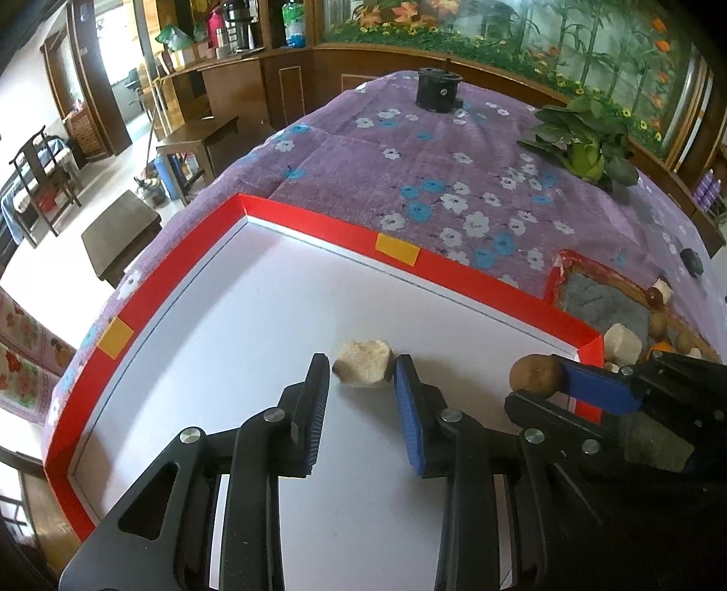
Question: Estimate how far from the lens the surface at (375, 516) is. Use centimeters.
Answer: 9.6 centimeters

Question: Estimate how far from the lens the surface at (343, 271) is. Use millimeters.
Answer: 169 millimeters

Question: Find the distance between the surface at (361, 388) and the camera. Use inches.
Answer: 5.1 inches

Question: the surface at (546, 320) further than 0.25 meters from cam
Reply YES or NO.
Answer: NO

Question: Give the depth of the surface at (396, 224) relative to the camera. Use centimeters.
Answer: 20.1 centimeters

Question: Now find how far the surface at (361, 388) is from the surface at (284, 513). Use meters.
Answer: 0.073 meters

